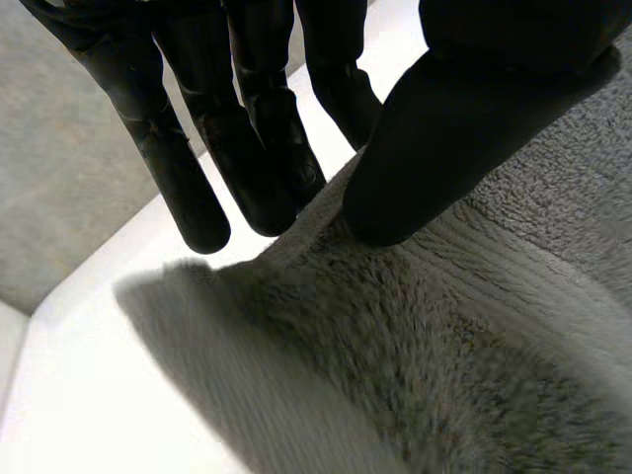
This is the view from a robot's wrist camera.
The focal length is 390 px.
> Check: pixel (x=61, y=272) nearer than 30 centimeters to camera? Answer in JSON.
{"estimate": false}
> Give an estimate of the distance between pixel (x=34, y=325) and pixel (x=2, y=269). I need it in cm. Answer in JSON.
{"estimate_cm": 10.6}
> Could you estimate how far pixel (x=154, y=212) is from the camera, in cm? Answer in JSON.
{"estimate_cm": 59.9}
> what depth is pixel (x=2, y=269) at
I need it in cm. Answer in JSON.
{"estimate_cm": 58.8}
